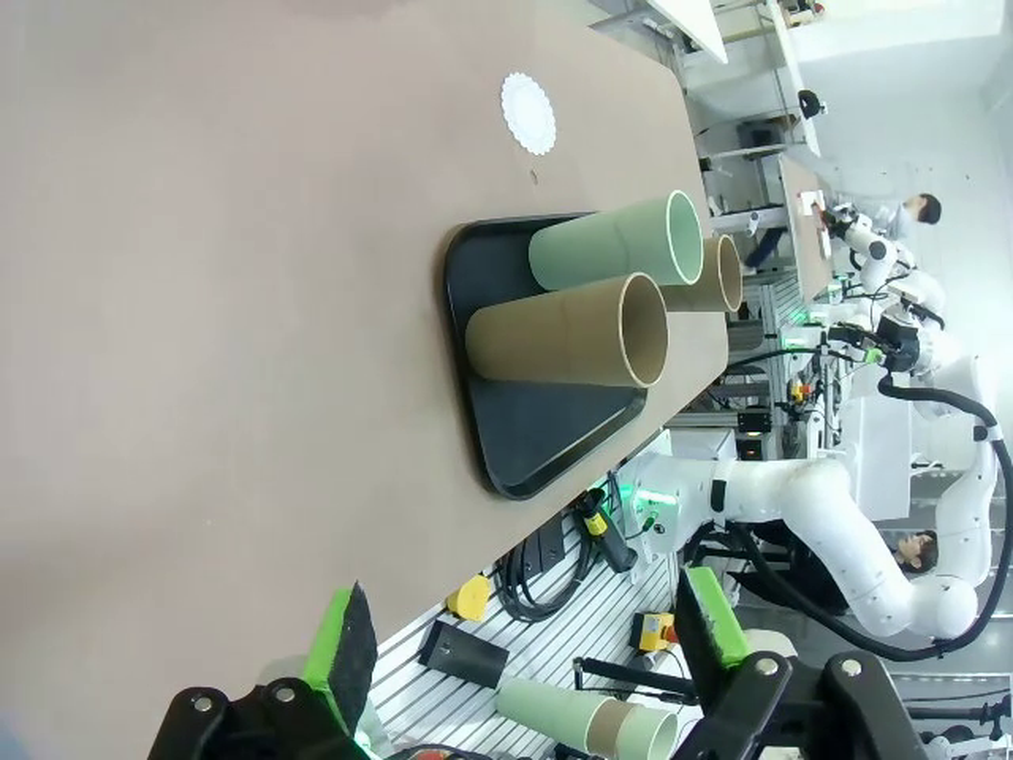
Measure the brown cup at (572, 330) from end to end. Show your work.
Physical span ~ 17.0 cm
Endpoints: (466, 330), (667, 330)
Span in pixels = 667 - 466 = 201 px
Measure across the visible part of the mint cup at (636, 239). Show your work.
Physical span ~ 17.2 cm
Endpoints: (530, 246), (702, 236)
Span in pixels = sqrt((702 - 530)**2 + (246 - 236)**2) = 172 px
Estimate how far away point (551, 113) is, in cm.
61.9
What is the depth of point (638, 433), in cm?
75.7
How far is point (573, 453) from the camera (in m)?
0.62
